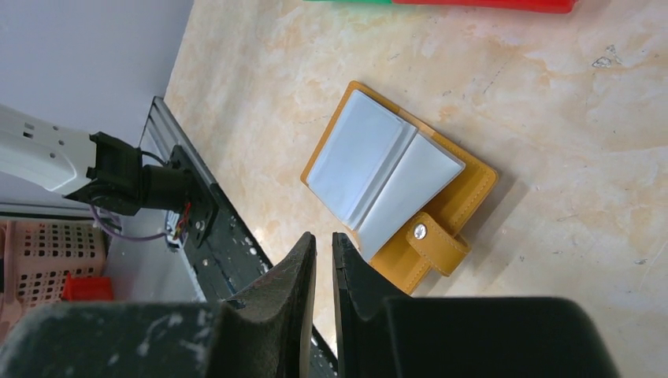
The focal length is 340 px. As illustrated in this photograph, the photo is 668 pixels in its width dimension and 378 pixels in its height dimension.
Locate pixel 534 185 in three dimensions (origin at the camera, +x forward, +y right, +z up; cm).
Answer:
(19.0, 11.2, 0.3)

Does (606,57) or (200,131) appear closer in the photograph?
(606,57)

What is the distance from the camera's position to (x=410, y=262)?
217 mm

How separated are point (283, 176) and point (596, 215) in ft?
0.87

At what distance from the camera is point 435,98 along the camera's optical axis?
0.792 ft

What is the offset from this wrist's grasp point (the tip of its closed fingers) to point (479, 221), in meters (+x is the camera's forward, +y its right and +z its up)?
(0.060, 0.093, 0.002)

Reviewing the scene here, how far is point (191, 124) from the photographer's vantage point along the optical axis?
55.8 cm

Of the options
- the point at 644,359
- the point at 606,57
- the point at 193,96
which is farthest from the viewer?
the point at 193,96

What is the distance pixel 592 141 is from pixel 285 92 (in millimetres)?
287

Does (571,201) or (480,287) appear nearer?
(571,201)

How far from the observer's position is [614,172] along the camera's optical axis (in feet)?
0.54

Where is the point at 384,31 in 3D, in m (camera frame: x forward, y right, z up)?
(0.283, 0.041, 0.134)

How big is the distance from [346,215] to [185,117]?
0.43 meters

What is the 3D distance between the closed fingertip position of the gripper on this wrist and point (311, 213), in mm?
173

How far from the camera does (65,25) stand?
0.57 metres

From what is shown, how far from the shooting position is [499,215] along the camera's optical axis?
0.661 feet

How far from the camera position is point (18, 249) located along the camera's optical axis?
69.6 cm

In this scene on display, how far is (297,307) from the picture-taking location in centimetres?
7.9

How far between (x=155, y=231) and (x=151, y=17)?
39.8cm

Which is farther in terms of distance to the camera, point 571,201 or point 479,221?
point 479,221

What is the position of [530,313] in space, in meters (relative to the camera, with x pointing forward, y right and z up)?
(0.033, 0.019, -0.012)

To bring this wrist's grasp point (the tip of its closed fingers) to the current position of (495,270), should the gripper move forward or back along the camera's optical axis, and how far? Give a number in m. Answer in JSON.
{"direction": "forward", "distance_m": 0.050}

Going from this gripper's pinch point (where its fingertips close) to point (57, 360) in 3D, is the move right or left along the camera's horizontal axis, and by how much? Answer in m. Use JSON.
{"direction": "left", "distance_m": 0.021}

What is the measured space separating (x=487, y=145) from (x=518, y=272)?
7.8cm

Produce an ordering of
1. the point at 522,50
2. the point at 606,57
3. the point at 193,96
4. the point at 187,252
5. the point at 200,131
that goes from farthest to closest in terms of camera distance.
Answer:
the point at 193,96 → the point at 200,131 → the point at 187,252 → the point at 522,50 → the point at 606,57

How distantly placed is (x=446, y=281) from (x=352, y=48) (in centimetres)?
21.4

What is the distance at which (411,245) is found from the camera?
0.20 metres
